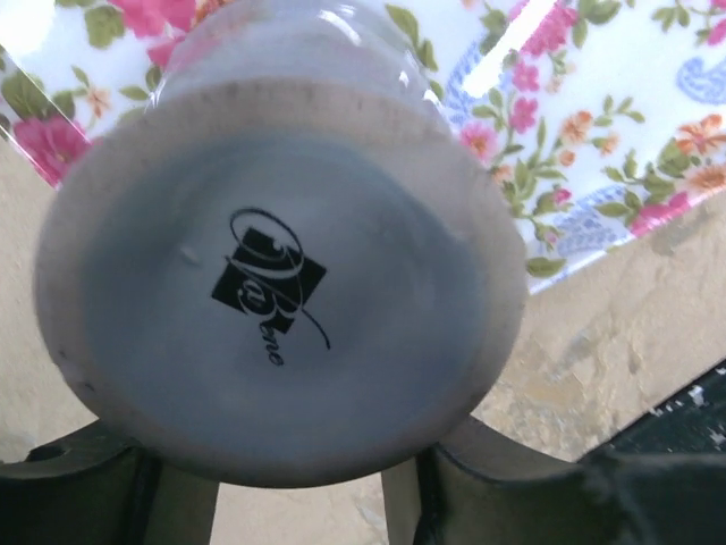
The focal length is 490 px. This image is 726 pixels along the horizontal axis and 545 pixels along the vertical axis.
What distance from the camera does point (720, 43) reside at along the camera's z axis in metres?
0.149

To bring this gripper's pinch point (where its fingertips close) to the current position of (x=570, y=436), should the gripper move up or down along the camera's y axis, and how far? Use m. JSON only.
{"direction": "down", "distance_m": 0.050}

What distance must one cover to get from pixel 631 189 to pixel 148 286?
0.159 m

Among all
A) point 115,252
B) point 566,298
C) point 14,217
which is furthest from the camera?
point 566,298

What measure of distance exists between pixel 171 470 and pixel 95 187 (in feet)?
0.157

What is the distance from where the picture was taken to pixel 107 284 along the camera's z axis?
0.212 feet

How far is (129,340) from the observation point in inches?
2.69

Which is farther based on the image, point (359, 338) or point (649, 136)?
point (649, 136)

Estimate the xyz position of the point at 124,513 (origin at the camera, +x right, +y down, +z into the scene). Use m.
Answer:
(-0.031, 0.031, 0.060)

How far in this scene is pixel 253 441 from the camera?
0.076 m

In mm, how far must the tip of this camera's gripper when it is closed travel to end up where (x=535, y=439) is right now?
138

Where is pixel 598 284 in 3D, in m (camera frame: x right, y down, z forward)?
(0.089, 0.005, 0.191)

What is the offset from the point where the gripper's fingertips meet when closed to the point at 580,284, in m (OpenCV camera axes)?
(0.100, -0.021, 0.043)

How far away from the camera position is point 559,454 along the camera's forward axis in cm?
23.6

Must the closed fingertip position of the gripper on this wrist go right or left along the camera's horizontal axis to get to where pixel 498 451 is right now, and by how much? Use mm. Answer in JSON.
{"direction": "right", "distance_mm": 39}

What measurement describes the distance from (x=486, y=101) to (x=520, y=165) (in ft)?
0.080

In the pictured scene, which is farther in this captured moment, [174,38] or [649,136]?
[649,136]

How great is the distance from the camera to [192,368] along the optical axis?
7.2 cm

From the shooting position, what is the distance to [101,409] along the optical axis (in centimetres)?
7.1

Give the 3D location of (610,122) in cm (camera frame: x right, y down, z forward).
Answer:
(7.7, -4.7, 15.7)

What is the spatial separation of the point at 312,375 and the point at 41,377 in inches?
6.36

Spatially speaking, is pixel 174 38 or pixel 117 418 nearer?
pixel 117 418

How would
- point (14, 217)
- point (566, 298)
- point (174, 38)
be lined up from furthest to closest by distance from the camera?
point (566, 298) → point (14, 217) → point (174, 38)

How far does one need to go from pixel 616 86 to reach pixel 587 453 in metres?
0.168

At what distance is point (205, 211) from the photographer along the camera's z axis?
0.209ft

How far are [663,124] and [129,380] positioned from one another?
16.9 cm

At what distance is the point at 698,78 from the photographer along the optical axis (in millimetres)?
154
